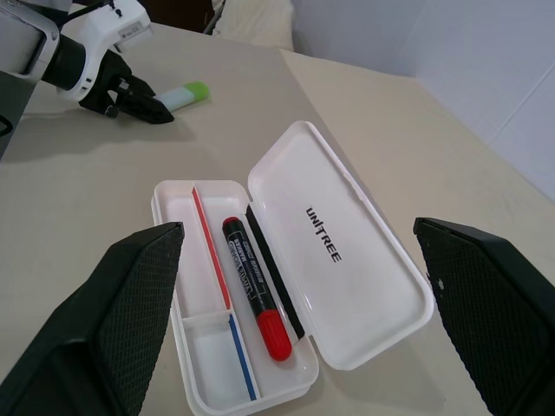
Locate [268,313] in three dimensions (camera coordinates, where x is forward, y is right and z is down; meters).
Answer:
(0.258, -0.003, 0.079)

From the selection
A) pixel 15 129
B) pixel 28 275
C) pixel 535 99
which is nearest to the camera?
pixel 28 275

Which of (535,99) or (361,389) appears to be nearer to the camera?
(361,389)

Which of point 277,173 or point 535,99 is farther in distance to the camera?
point 535,99

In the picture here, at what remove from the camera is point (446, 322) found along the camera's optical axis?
0.283 ft

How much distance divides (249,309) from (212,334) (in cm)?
3.6

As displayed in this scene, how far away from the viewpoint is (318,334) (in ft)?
0.831

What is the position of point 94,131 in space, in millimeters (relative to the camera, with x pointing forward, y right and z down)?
(373, -195, -84)

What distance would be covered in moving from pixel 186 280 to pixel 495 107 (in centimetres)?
74.2

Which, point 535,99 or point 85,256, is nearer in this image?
point 85,256

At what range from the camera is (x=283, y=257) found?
29.6 cm

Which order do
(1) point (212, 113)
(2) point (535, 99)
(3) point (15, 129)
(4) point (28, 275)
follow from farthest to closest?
1. (2) point (535, 99)
2. (1) point (212, 113)
3. (3) point (15, 129)
4. (4) point (28, 275)

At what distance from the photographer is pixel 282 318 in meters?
0.272

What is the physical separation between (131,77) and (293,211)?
0.240 meters

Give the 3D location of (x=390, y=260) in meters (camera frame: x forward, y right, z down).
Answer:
(0.217, 0.075, 0.033)

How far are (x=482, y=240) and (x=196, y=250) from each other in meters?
0.262

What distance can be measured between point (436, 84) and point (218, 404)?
87.4 centimetres

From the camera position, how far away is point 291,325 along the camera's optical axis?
0.267 m

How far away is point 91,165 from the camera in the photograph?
1.103 feet

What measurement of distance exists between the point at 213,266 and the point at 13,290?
145 millimetres

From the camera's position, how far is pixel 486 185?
0.579 metres

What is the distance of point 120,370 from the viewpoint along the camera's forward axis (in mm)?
62

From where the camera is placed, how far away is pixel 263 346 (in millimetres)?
265
